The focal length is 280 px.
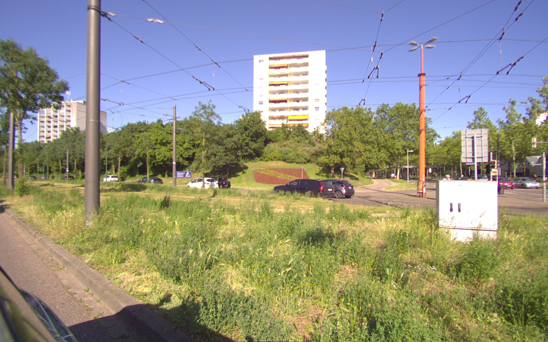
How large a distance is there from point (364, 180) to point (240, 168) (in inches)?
953

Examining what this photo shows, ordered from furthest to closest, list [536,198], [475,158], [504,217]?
[475,158] > [536,198] > [504,217]

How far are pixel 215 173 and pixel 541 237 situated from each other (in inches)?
1891

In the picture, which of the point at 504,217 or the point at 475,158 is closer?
the point at 504,217

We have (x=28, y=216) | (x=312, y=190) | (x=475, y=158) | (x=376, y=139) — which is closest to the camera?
(x=28, y=216)

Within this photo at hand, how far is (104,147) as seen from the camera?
4584 cm

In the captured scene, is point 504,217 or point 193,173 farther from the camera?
point 193,173

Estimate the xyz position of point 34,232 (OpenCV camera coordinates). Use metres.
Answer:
(-5.55, 1.45, 6.72)

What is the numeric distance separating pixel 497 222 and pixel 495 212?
8.1 inches

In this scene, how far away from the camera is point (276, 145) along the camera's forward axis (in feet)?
187

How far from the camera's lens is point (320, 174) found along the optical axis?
161ft

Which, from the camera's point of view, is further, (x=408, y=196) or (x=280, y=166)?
(x=280, y=166)

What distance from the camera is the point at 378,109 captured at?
248 feet

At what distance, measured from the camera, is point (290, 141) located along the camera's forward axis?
5744cm

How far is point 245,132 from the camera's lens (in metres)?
52.4

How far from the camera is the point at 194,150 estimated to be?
184 ft

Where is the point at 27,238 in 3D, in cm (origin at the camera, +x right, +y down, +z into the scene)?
(-580, 159, 683)

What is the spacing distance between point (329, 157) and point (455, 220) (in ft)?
131

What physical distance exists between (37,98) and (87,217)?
11.9 metres

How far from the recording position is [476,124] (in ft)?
176

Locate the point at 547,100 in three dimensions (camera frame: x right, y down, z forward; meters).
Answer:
(35.03, -8.61, 35.98)

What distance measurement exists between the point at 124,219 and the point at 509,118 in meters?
56.2

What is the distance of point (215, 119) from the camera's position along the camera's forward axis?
24.3m
